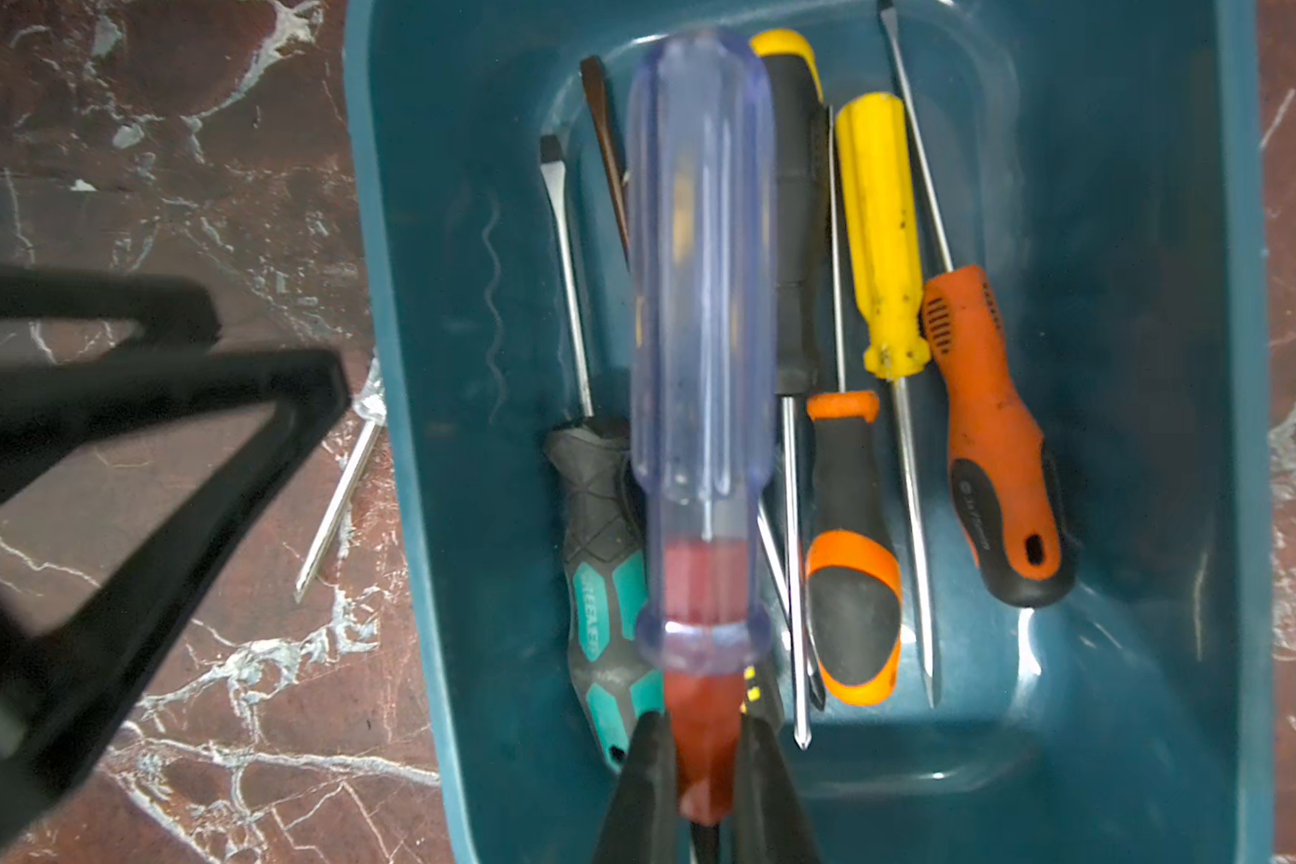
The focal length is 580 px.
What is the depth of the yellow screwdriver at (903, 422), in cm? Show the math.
Actual span: about 16.1 cm
Opposite edges: (867, 95), (934, 705)
Span in the image = sqrt((934 - 867)^2 + (705 - 95)^2) = 614 px
Depth = focal length * actual span / span in the image = 580 * 16.1 / 614 = 15.2 cm
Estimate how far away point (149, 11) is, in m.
0.197
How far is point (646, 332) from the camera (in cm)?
8.0
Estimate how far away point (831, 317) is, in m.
0.162
